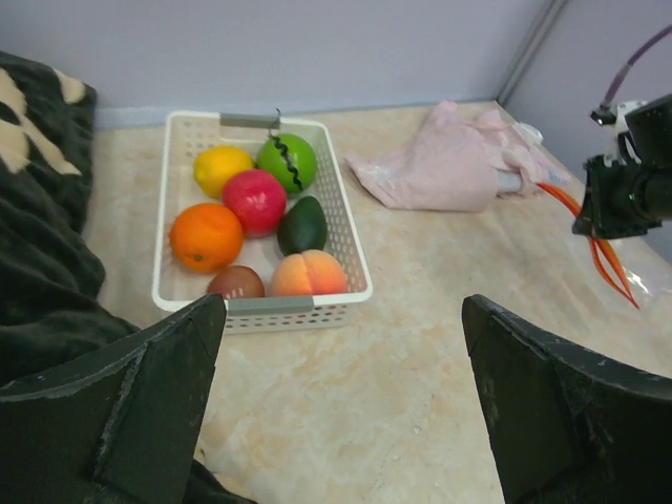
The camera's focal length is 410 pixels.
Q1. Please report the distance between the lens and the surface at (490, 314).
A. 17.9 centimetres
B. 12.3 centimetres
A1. B. 12.3 centimetres

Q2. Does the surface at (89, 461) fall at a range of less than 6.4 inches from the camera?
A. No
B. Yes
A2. B. Yes

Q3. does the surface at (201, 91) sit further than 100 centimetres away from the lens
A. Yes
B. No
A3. B. No

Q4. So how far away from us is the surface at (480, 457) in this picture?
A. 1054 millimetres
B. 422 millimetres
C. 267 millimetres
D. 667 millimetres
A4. B. 422 millimetres

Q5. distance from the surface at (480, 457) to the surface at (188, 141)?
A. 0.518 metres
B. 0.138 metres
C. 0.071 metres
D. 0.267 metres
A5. A. 0.518 metres

